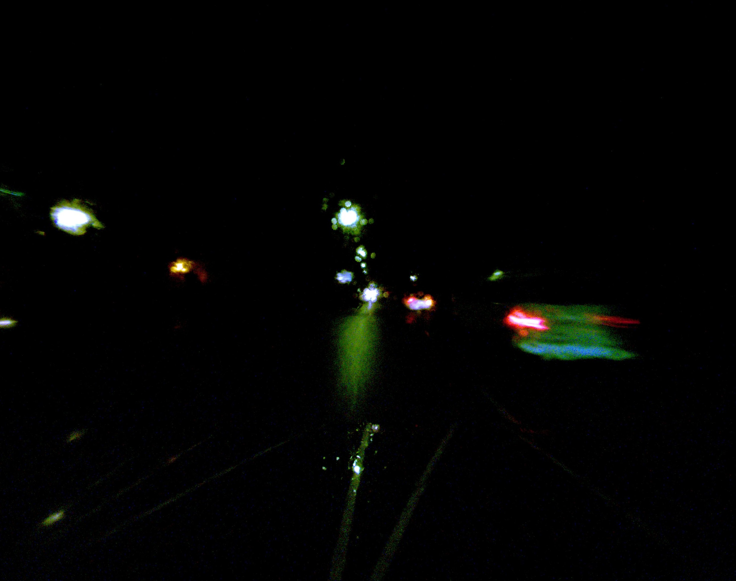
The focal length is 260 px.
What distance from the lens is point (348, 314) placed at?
58.7 feet

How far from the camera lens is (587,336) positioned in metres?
4.09

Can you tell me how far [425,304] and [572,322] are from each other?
1515cm

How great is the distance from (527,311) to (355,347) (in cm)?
468

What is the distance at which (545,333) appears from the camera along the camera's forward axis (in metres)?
4.28

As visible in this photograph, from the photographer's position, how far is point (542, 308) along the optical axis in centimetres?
439

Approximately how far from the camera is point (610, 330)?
13.4ft

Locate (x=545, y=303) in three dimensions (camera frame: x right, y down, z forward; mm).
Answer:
(2952, 176, 4341)

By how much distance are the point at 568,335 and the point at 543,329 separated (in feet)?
1.11

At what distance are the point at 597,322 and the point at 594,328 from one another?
0.40ft

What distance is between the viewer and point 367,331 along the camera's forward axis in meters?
10.6

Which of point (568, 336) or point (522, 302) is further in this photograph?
point (522, 302)

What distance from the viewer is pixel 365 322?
1346 cm

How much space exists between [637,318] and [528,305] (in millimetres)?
1611

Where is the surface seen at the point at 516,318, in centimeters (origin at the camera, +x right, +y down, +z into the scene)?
(291, 49, 509)

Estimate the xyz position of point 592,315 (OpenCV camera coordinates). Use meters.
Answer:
(3.52, 0.36, 4.08)

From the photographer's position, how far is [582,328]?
408 cm

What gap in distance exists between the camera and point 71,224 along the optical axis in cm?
383

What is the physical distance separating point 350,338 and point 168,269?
3164 cm
